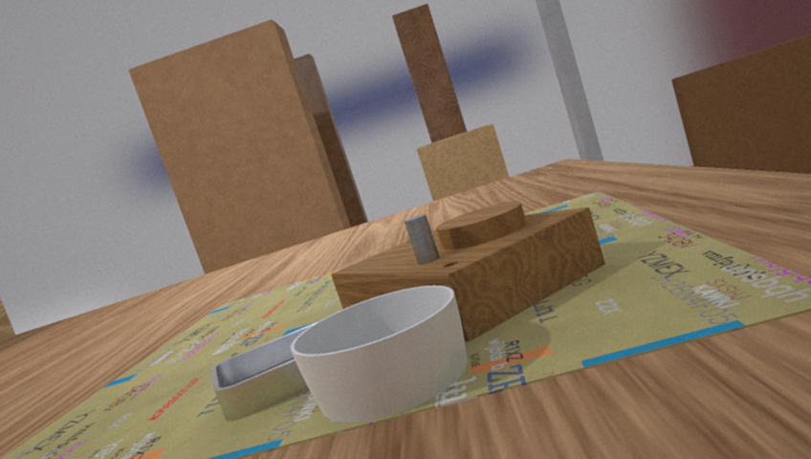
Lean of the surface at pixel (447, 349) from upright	7°
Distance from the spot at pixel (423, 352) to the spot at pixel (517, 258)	84 millimetres
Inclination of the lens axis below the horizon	7°
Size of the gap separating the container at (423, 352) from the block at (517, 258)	4 millimetres
